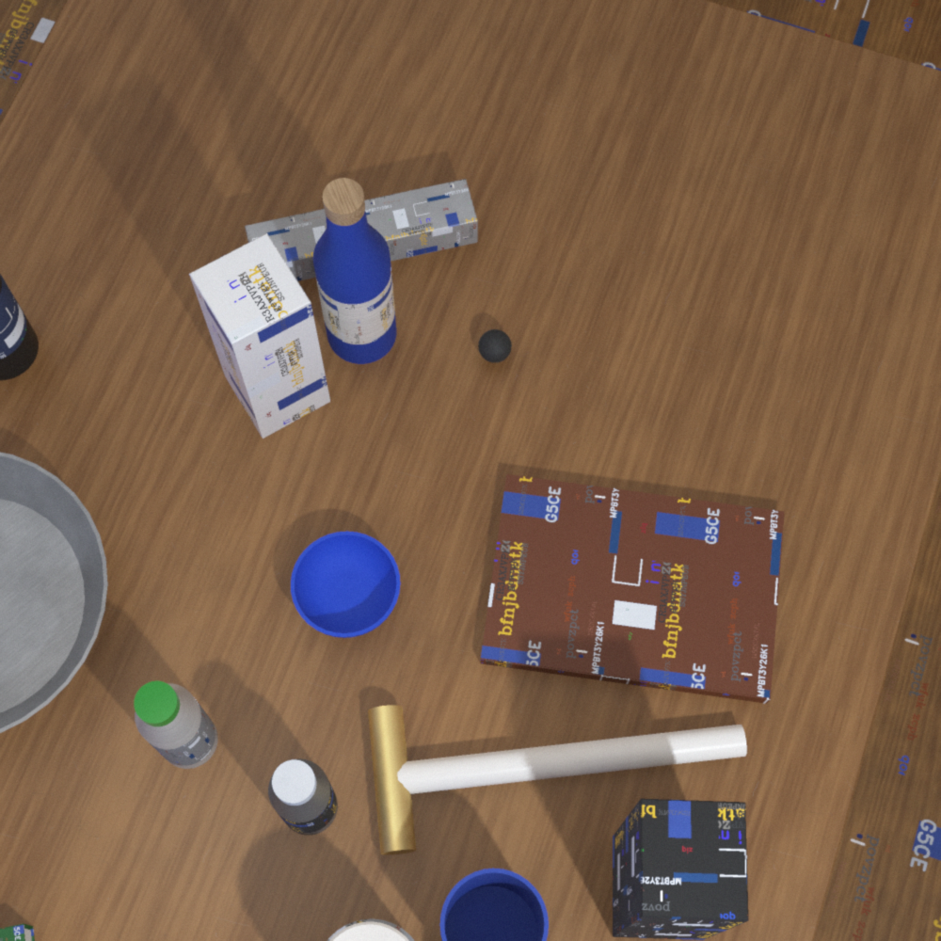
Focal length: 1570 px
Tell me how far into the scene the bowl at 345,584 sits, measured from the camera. In camera coordinates, the bowl at 345,584 has a depth of 1.27 metres.
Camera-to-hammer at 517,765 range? The distance between the lens and the hammer at 517,765 is 1.20 metres.
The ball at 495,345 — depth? Measured from the camera, the ball at 495,345 is 1.32 metres away.
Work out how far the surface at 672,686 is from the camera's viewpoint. From the lens, the surface at 672,686 is about 1.23 metres away.
